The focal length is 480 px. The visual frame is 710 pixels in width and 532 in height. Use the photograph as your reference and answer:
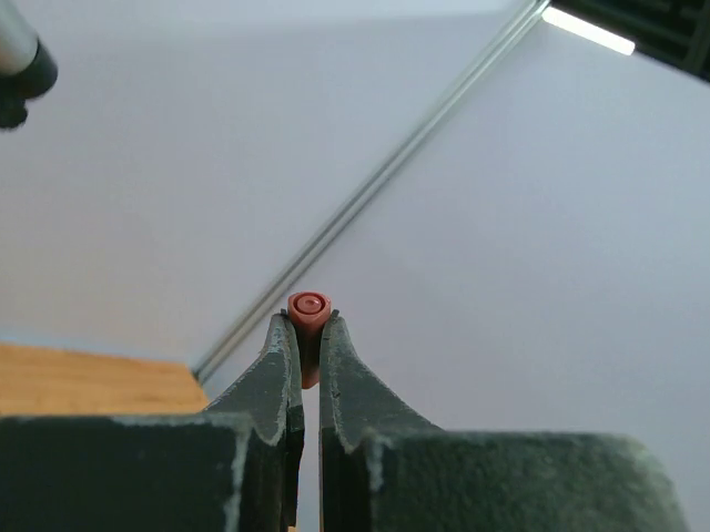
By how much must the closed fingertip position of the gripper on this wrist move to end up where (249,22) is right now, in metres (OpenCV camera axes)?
(-0.108, -0.296, 0.389)

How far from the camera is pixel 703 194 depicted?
0.710 metres

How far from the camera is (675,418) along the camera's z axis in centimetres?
66.0

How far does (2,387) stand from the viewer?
513 millimetres

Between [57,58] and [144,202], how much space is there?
0.674 ft

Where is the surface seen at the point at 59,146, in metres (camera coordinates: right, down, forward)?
(-0.306, -0.124, 0.472)

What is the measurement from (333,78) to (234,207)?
0.776 feet

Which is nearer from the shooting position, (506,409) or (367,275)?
(506,409)

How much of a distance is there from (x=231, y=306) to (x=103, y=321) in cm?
24.5

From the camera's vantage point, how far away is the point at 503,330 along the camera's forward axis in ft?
2.522

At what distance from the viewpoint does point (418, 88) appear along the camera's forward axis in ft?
2.728

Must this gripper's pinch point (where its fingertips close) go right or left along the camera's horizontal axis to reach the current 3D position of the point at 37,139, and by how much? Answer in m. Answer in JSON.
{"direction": "left", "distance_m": 0.304}

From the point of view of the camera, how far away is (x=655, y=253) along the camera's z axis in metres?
0.717

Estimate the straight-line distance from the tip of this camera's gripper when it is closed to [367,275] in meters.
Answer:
0.731

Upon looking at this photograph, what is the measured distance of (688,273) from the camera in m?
0.694

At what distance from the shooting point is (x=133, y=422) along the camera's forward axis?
0.033 m

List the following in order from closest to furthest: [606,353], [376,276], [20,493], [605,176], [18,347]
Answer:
[20,493], [18,347], [606,353], [605,176], [376,276]

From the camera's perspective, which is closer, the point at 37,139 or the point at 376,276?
the point at 37,139

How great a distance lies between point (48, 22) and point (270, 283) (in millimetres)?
583

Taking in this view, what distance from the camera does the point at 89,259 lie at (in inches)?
23.14

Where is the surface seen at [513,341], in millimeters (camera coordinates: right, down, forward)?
(242, 118, 759)

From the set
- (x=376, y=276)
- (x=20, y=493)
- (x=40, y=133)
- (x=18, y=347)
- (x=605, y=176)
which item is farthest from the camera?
(x=376, y=276)

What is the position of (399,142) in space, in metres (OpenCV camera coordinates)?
(0.081, -0.229, 0.902)

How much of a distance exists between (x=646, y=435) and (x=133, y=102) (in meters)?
0.765

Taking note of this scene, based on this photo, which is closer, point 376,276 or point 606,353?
point 606,353

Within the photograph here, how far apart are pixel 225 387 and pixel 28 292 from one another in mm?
441

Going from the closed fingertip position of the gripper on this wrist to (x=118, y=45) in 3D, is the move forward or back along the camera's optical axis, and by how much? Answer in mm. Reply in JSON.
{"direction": "forward", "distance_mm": 305}
